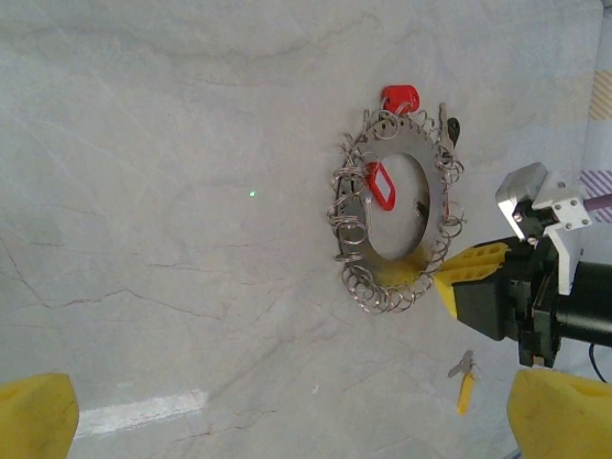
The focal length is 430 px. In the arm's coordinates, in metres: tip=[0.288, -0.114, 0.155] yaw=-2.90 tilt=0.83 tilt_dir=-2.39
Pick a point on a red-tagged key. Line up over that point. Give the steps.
Red-tagged key: pixel (380, 184)
Spot straight below the gripper: (75, 291)
Error right in the picture ≈ 0.220 m
Error up in the picture ≈ 0.050 m
Picture right, in the arm's axes = (cos(yaw), sin(yaw)) = (cos(-2.90), sin(-2.90)) = (-0.971, -0.239)
Picture up, in the arm's axes = (-sin(yaw), cos(yaw)) = (0.239, -0.971)
Move = error right × picture right + error up × picture up = 0.220 × (-0.971, -0.239) + 0.050 × (0.239, -0.971) = (-0.202, -0.101) m
New position = tip + move = (0.288, -0.114) + (-0.202, -0.101) = (0.086, -0.215) m
Length of the move = √((-0.202)² + (-0.101)²) = 0.226 m
Lined up before the move (within 0.02 m)? 0.226 ≥ 0.02, so no
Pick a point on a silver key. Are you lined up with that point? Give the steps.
Silver key: pixel (463, 367)
Spot straight below the gripper: (75, 291)
Error right in the picture ≈ 0.394 m
Error up in the picture ≈ -0.148 m
Picture right, in the arm's axes = (cos(yaw), sin(yaw)) = (cos(-2.90), sin(-2.90)) = (-0.971, -0.239)
Picture up, in the arm's axes = (-sin(yaw), cos(yaw)) = (0.239, -0.971)
Move = error right × picture right + error up × picture up = 0.394 × (-0.971, -0.239) + (-0.148) × (0.239, -0.971) = (-0.418, 0.050) m
New position = tip + move = (0.288, -0.114) + (-0.418, 0.050) = (-0.130, -0.064) m
Length of the move = √((-0.418)² + 0.050²) = 0.421 m
Lined up (within 0.02 m)? 0.421 ≥ 0.02, so no
